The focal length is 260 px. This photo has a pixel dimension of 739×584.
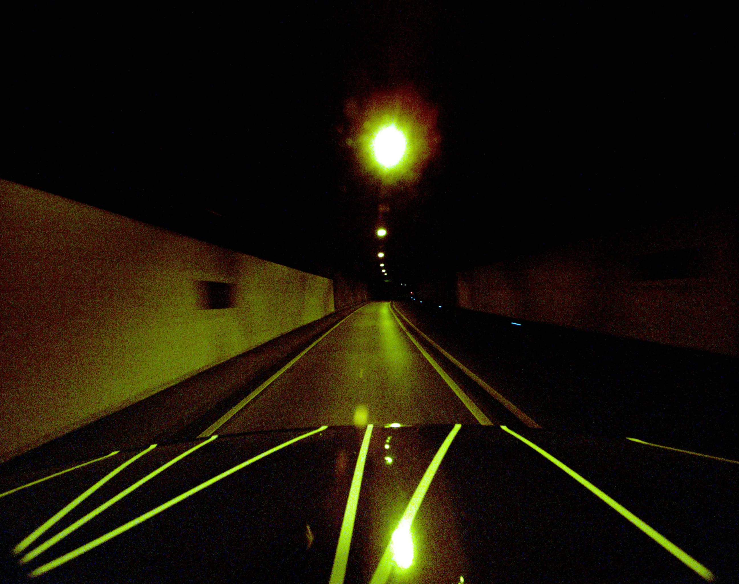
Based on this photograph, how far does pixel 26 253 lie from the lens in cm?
261

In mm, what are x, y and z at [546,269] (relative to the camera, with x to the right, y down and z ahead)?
(6215, -898, 9163)

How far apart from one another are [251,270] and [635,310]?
9792 mm

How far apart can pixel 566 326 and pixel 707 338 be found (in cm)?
353

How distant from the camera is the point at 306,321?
12.6 metres

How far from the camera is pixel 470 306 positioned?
17198 mm

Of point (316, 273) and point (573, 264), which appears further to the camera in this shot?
point (316, 273)

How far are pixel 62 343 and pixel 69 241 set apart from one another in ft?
3.80

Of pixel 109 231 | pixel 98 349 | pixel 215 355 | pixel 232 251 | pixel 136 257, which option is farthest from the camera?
pixel 232 251

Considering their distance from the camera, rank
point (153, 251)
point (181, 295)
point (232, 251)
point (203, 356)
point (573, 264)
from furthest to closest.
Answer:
point (573, 264) > point (232, 251) > point (203, 356) > point (181, 295) > point (153, 251)

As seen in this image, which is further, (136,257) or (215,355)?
(215,355)

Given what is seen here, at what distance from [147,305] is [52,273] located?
120 cm

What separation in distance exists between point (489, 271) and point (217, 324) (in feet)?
42.1

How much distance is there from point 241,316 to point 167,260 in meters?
2.51

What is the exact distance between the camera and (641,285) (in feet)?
19.5

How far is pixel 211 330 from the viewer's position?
5403mm

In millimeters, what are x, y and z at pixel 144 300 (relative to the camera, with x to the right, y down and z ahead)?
(-3405, 90, 3897)

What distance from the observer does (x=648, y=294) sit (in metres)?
5.80

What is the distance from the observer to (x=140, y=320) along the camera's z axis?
3.80 meters

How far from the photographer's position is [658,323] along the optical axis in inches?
222

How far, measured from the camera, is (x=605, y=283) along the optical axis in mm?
6854

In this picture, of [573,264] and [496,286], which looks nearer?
[573,264]

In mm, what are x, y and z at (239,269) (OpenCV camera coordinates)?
(-3398, -652, 6687)
